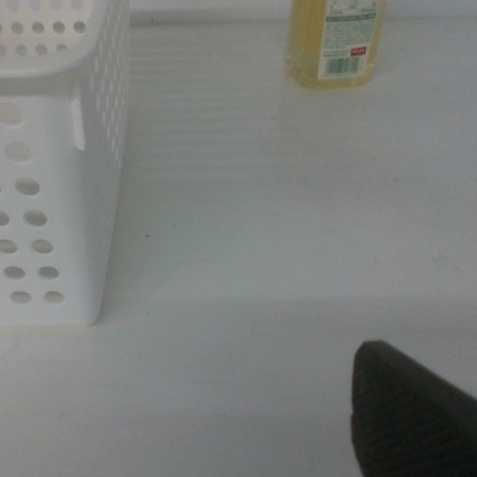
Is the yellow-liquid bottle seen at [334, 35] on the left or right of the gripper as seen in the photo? Right
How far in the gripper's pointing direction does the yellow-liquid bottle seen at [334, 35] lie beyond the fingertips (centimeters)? 36.9 centimeters
